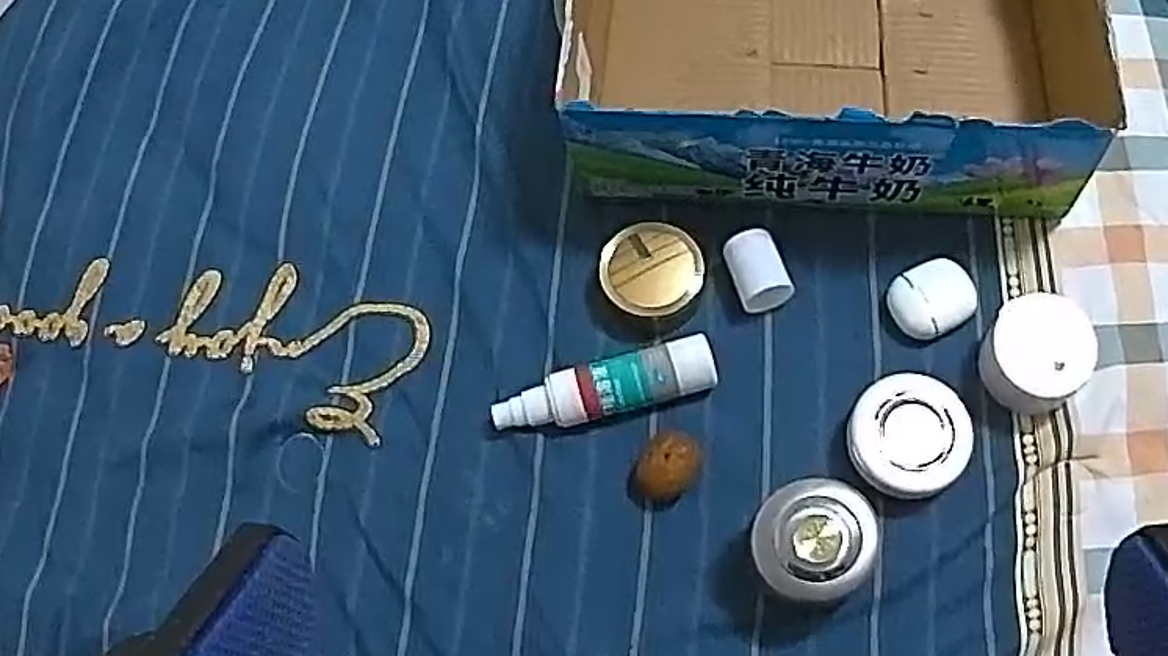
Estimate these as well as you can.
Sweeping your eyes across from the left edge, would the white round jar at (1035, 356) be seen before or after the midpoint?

After.

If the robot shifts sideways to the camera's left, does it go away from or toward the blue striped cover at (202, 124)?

Toward.

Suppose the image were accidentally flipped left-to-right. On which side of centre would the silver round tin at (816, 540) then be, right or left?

Left.

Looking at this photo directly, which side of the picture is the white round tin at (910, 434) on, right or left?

Right.

